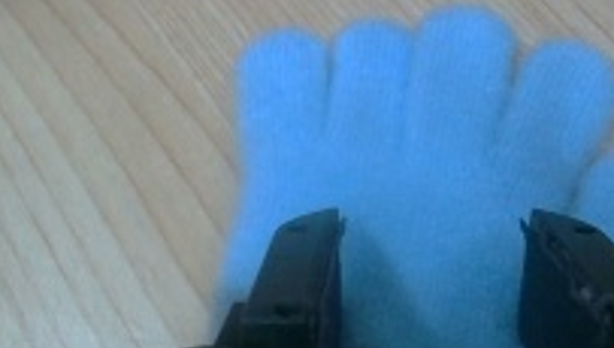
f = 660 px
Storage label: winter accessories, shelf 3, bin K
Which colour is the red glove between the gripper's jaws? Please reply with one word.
Blue
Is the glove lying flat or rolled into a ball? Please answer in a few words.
Lying flat
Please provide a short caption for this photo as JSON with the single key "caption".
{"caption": "A blue knitted glove on a wood-grain surface between two dark gripper jaws"}
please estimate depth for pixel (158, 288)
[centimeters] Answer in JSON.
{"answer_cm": 12.3}
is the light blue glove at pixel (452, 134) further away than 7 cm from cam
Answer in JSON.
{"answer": true}
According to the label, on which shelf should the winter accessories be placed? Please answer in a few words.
Shelf 3
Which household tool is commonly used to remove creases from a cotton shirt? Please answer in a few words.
A clothes iron
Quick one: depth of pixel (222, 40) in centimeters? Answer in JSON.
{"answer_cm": 15.4}
